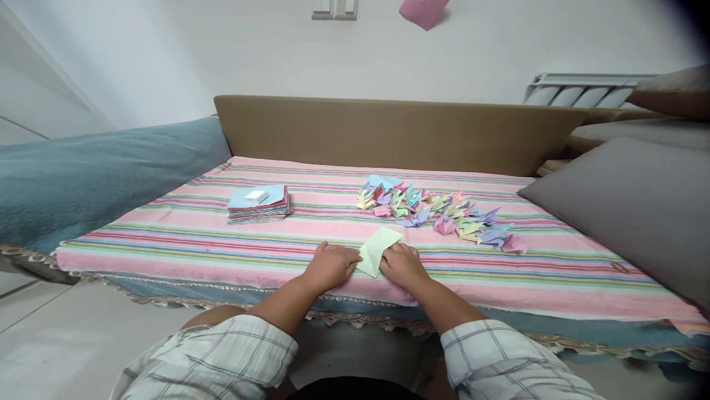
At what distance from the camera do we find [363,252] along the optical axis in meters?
0.395

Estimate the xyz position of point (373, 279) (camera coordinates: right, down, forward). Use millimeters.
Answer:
(51, 204, 350)

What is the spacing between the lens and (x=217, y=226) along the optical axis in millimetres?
463

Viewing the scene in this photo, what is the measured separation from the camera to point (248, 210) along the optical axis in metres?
0.431

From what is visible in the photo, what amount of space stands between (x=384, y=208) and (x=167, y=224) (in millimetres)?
574

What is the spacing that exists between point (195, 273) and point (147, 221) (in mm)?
260

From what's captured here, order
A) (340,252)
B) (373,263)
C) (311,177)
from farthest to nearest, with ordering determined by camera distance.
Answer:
(311,177) → (373,263) → (340,252)

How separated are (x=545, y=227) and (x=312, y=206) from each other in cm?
68.4

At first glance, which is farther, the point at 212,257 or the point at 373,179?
the point at 373,179

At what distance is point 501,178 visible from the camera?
2.699 ft

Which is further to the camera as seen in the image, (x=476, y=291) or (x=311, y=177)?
(x=311, y=177)

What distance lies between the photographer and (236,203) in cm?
45.3

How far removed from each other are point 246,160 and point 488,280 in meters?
1.039

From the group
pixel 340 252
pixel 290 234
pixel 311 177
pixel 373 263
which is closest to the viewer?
pixel 340 252

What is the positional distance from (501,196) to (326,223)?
652 millimetres

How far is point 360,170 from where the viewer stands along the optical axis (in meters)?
0.680

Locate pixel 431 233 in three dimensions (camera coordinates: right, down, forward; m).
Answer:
(0.218, 0.114, 0.463)

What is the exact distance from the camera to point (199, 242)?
1.363ft

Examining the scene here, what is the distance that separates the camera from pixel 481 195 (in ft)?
2.136

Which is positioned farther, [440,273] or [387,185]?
[387,185]

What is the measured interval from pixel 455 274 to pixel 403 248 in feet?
0.404

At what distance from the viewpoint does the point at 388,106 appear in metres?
0.785

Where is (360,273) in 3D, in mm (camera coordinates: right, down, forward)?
(25, 194, 356)
